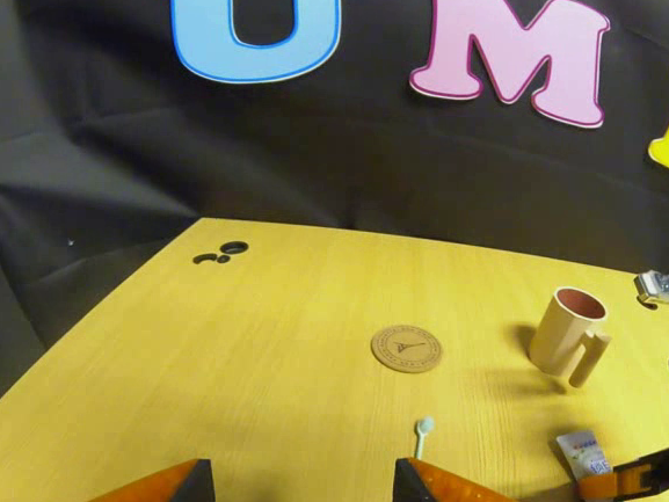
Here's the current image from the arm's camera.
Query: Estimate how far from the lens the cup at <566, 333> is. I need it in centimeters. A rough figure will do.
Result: 36 cm
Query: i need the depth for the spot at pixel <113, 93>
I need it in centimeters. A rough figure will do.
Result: 56 cm
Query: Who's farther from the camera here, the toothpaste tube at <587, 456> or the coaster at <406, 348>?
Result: the coaster
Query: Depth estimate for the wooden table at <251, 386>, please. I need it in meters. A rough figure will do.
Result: 0.35 m
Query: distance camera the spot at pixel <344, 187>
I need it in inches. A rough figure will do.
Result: 27 in
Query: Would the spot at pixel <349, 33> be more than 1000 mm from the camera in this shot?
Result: nope
